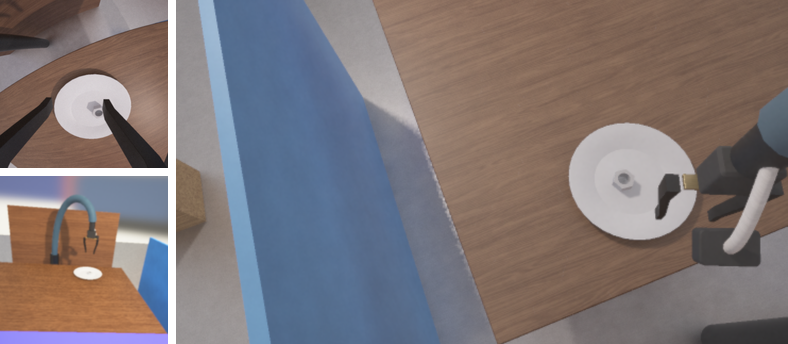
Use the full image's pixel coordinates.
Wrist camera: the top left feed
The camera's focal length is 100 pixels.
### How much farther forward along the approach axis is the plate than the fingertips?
13.4 cm

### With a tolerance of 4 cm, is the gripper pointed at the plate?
Nope

